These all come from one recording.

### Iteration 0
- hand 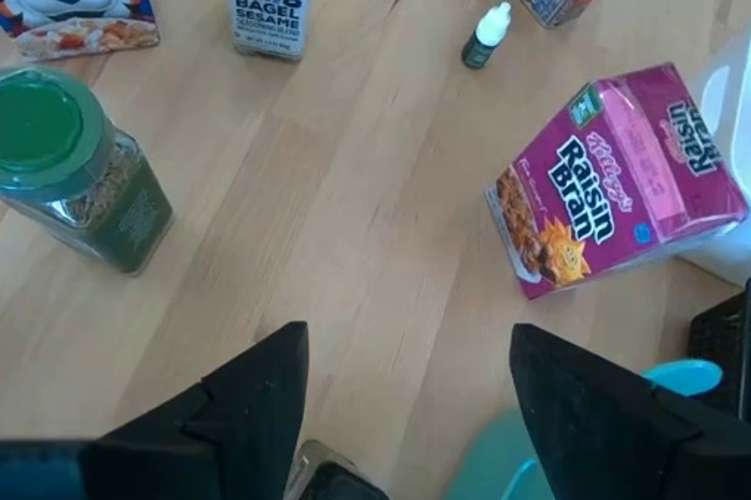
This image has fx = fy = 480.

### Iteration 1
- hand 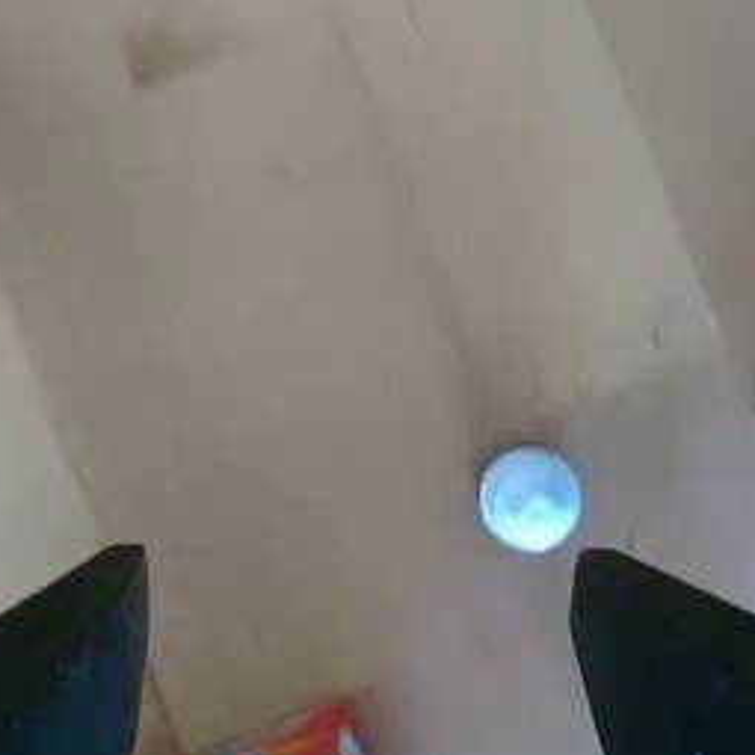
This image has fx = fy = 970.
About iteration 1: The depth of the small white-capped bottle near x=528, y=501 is seventeen centimetres.
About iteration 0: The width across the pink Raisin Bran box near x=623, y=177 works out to seven centimetres.
